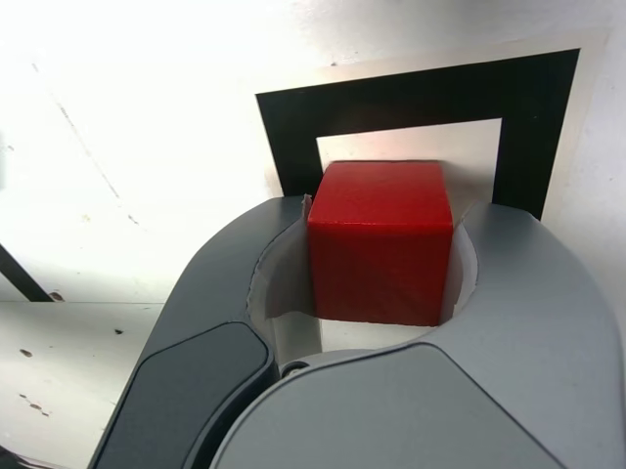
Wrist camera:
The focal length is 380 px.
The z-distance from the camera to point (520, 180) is 0.135 m.
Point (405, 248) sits 0.105 m from the camera.
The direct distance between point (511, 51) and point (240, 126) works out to 0.090 m.
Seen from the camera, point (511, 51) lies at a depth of 0.109 m.
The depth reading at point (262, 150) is 0.144 m.
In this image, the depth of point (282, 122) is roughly 0.135 m.
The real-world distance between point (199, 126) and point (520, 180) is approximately 0.118 m.
